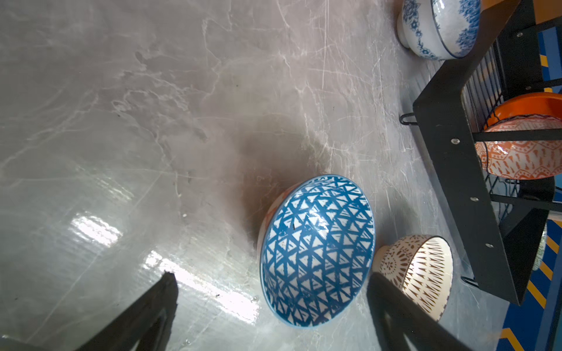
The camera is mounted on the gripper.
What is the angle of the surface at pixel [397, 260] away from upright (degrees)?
19
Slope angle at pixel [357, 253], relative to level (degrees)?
70
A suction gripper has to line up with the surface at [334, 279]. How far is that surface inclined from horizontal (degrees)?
73
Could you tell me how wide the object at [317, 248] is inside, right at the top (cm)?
10.8
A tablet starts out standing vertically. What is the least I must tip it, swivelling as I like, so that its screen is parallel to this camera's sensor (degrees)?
61
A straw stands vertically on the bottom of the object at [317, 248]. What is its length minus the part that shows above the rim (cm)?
4.6
